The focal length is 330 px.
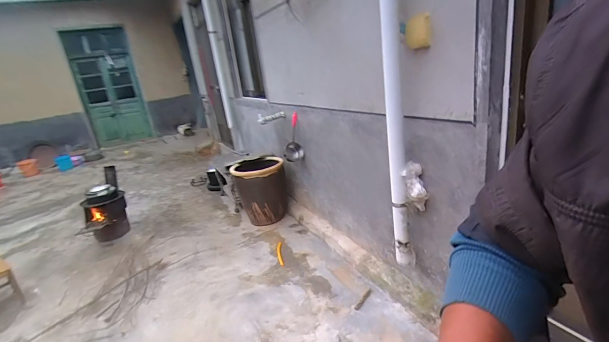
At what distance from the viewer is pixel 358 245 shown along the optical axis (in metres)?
2.266

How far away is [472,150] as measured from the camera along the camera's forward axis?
1.269 meters

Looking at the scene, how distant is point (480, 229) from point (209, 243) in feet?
8.697

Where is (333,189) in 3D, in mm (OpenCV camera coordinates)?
(198, 127, 2230)

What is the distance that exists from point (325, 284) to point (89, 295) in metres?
1.615

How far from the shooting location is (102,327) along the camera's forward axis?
6.259 feet

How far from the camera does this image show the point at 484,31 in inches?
43.36

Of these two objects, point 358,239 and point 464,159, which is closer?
point 464,159

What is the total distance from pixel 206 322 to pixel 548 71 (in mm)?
2026

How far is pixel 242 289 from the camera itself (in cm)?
209.5

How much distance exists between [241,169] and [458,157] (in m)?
1.847

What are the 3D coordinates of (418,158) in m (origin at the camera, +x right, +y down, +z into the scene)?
(0.536, -0.061, 1.526)

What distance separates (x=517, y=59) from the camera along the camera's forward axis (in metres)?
1.145

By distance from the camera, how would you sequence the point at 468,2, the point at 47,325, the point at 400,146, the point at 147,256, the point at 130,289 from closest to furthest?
the point at 468,2 → the point at 400,146 → the point at 47,325 → the point at 130,289 → the point at 147,256

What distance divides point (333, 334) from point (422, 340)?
432mm

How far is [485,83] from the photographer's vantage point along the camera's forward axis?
3.733ft

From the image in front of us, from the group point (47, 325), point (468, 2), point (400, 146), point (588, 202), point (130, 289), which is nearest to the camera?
point (588, 202)

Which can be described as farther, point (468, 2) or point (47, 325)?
point (47, 325)

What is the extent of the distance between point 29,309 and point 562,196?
9.498ft

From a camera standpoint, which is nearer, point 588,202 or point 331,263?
point 588,202

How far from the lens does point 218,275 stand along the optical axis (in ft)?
7.616

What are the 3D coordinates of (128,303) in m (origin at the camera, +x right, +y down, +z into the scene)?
(-1.144, 0.860, 2.116)

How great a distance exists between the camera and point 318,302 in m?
1.933
